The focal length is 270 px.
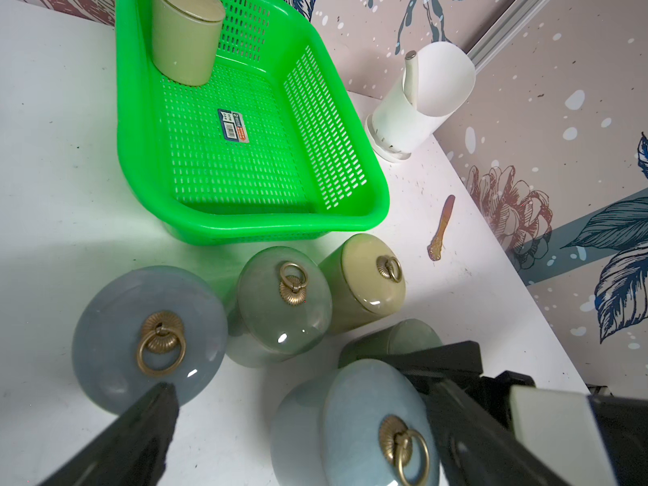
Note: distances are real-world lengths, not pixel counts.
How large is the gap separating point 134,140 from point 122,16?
134mm

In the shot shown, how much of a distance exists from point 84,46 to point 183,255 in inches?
11.01

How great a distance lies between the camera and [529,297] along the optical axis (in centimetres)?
61.5

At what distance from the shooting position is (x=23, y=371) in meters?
0.172

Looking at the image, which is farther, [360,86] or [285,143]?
[360,86]

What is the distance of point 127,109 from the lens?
0.616ft

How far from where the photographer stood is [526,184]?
67.3cm

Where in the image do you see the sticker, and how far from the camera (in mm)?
(233, 124), 368 mm

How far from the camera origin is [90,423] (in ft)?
0.590

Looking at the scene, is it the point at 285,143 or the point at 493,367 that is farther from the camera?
the point at 493,367

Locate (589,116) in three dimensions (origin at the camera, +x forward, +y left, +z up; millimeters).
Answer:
(580, -527, 238)

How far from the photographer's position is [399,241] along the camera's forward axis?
0.462 m

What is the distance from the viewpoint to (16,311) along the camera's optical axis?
0.181 meters

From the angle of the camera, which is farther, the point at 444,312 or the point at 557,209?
the point at 557,209

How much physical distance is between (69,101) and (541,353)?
2.606 ft

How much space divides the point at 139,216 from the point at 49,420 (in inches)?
6.28

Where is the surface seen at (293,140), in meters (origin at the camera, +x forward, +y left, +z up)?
(0.415, 0.049, 0.148)

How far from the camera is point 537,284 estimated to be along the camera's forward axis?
681mm
